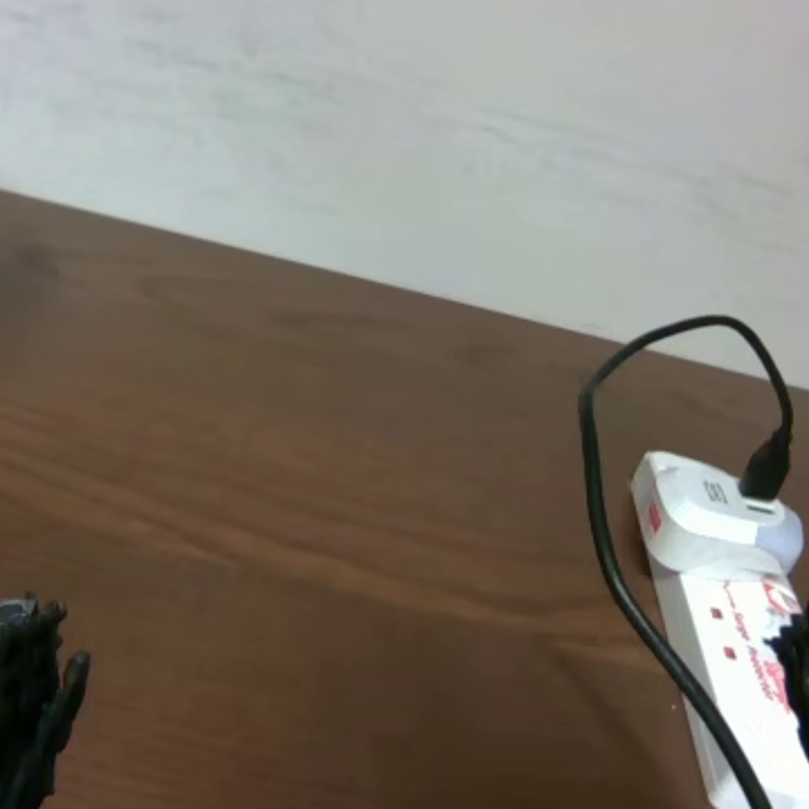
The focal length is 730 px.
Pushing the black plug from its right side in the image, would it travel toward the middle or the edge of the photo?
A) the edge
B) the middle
B
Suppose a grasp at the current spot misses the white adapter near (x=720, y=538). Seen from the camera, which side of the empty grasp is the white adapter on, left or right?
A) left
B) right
B
